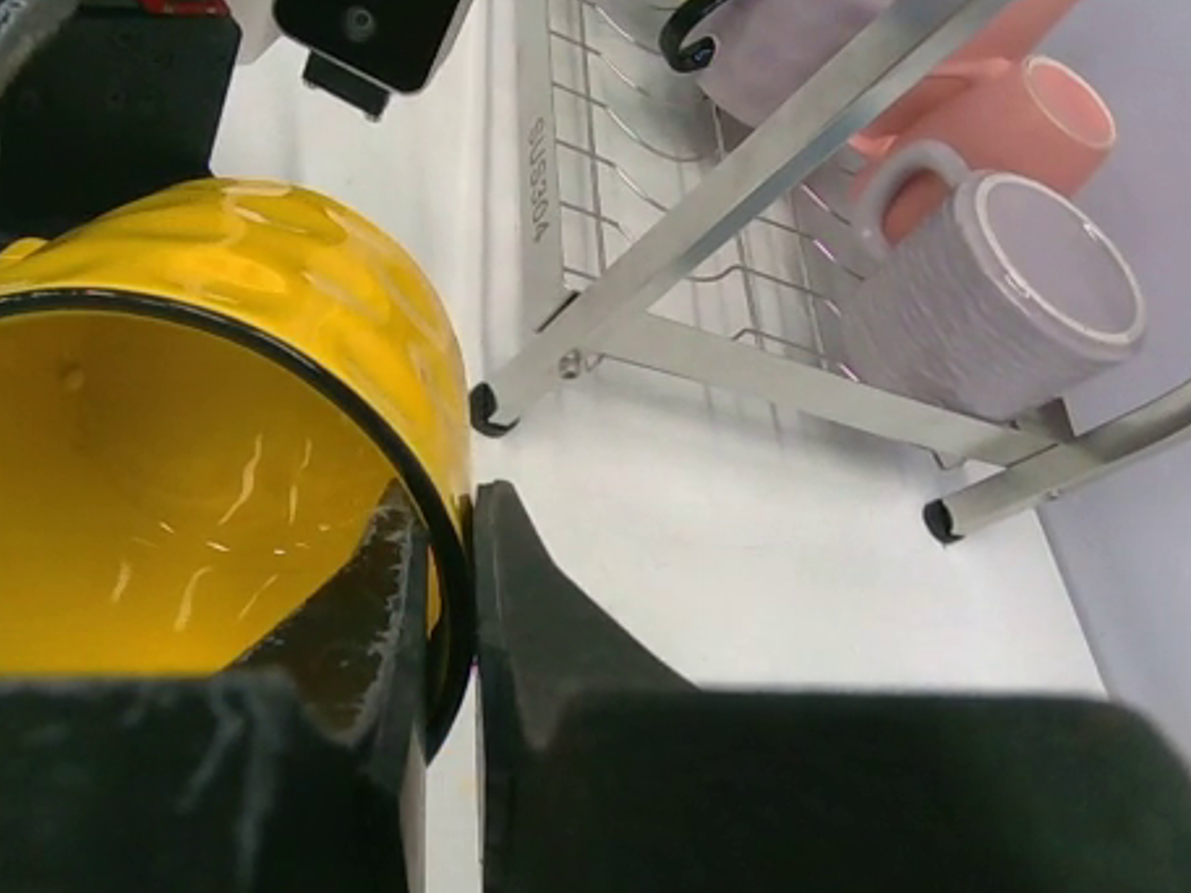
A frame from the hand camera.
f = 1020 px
**Edge to edge, how wide is the grey cup at pixel x=1004, y=301 (m)? Just the number.**
0.129

**How far off is the yellow mug at pixel x=100, y=468 from the grey cup at pixel x=1004, y=301 (m)? Just the number.**
0.361

